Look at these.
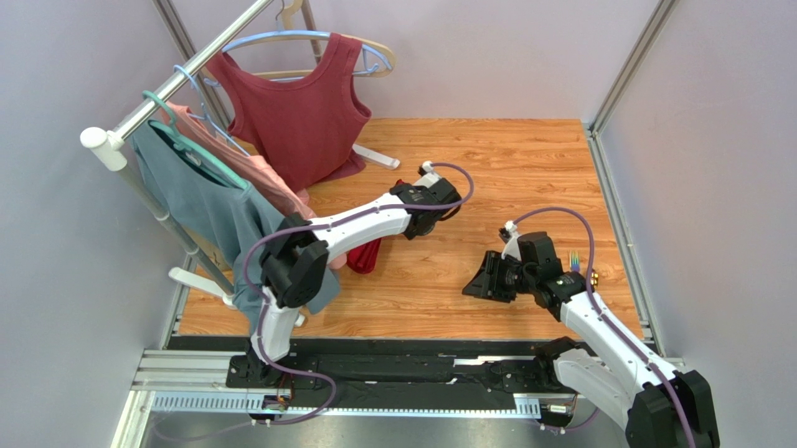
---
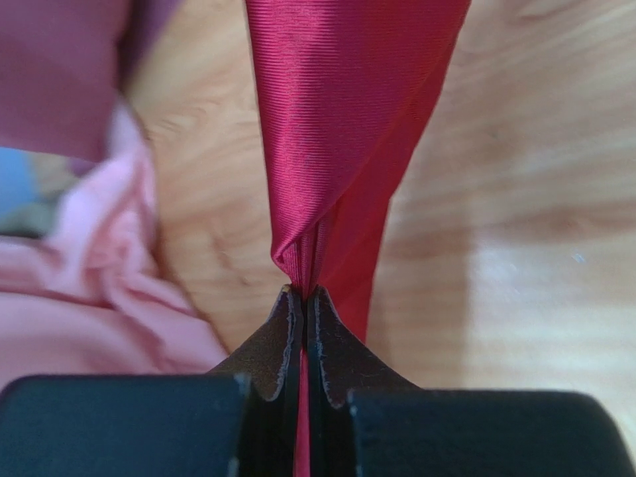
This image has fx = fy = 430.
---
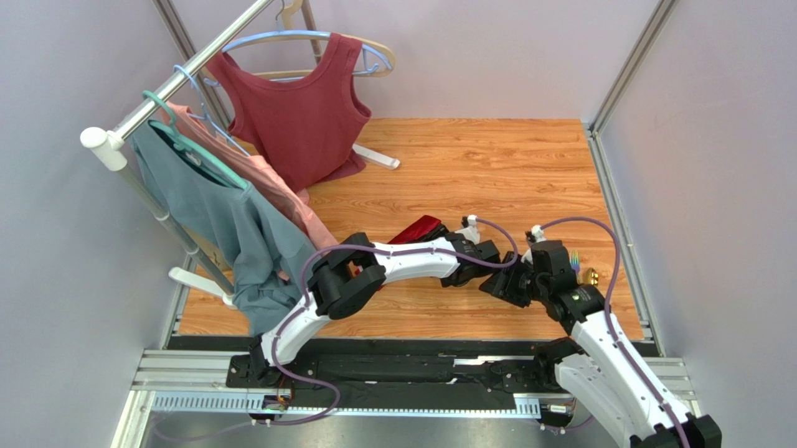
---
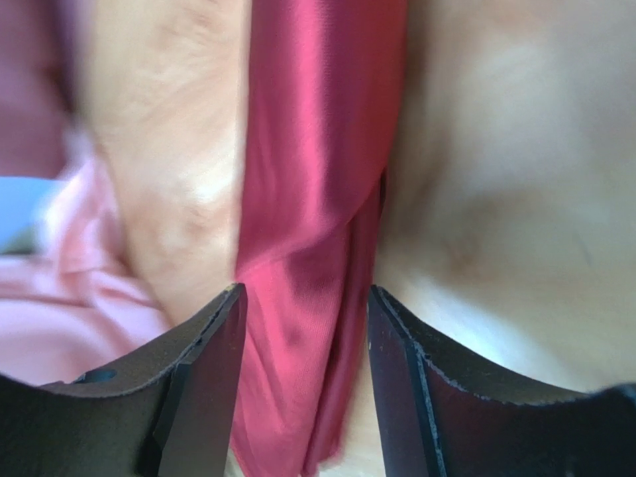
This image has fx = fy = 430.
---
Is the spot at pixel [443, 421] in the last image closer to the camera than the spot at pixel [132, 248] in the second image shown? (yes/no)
Yes
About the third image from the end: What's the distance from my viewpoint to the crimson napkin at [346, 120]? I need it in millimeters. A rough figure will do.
113
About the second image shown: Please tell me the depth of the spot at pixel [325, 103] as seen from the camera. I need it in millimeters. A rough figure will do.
110
